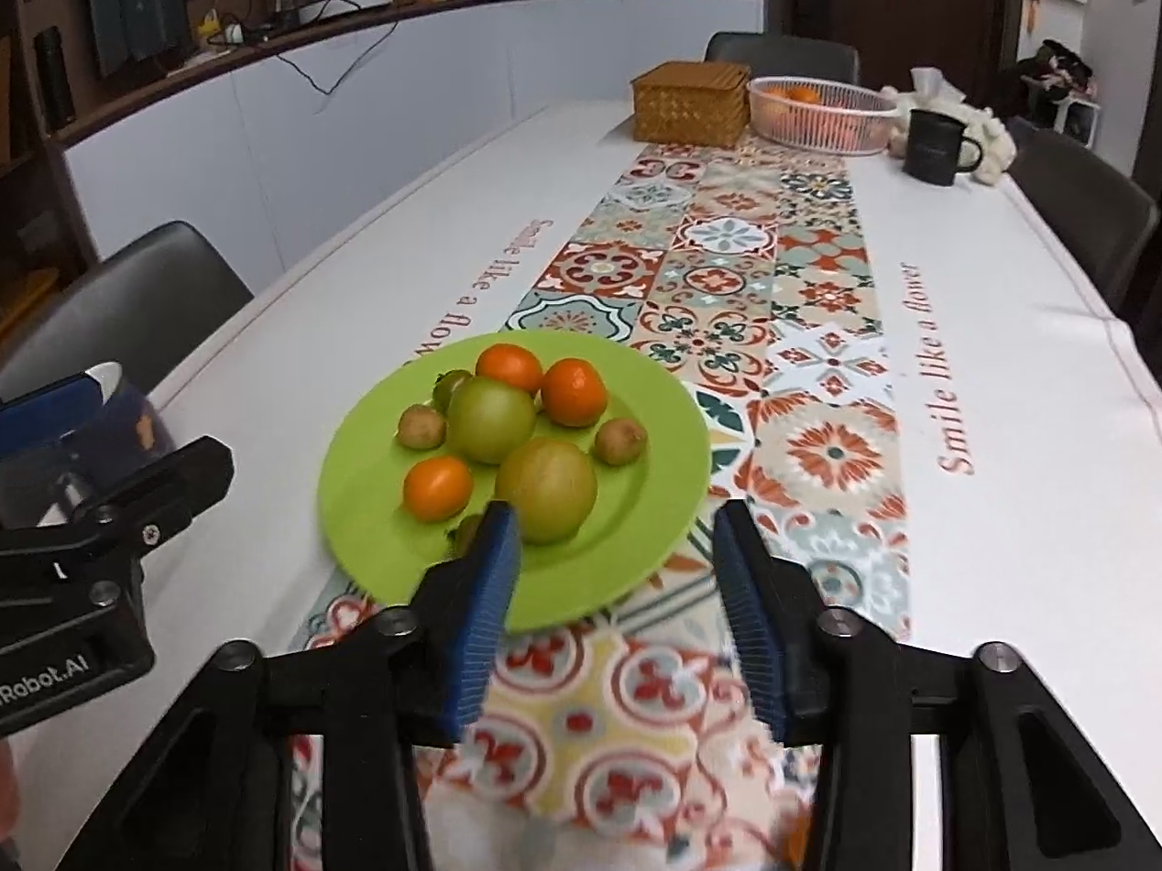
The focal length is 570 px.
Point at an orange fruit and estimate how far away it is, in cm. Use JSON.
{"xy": [574, 396], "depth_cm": 31.2}
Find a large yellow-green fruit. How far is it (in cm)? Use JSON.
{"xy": [543, 478], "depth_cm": 25.2}
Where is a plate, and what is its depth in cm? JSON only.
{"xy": [645, 507], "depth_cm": 27.4}
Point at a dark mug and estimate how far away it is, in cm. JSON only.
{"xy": [936, 136], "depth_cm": 64.4}
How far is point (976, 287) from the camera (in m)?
0.462
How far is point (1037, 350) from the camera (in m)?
0.382
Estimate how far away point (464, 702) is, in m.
0.067
